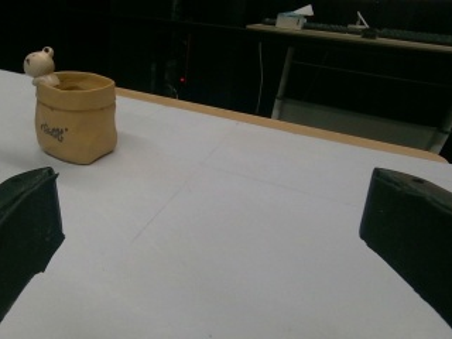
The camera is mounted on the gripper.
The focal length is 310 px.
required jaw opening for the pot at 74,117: 3.1 inches
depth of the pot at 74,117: 11.3 inches
